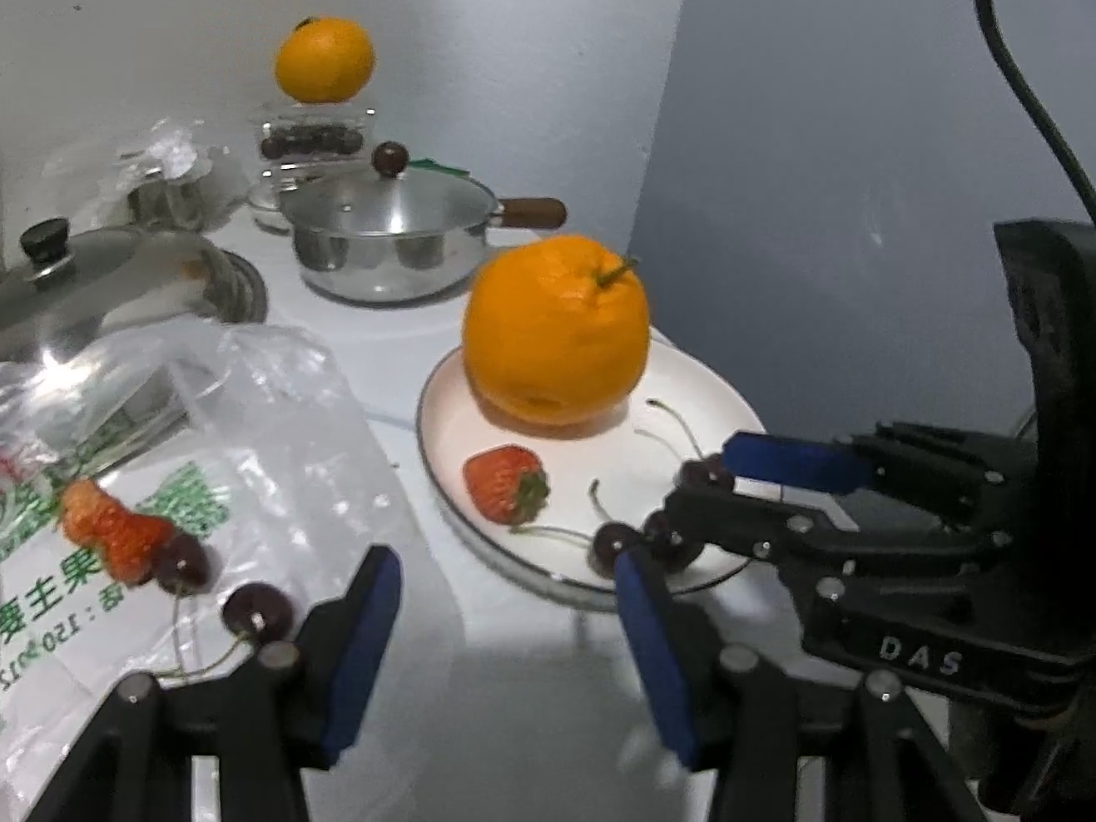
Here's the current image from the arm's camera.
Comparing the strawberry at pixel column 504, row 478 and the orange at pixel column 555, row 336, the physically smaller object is the strawberry.
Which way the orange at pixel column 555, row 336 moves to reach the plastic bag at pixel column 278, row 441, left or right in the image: left.
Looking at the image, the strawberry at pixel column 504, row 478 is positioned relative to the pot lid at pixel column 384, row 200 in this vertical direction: down.
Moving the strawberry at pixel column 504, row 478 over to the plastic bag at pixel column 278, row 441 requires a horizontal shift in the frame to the left.
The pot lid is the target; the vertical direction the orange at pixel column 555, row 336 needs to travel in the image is up.
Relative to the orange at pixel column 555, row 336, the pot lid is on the left in the image.
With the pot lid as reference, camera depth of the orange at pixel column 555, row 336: closer.
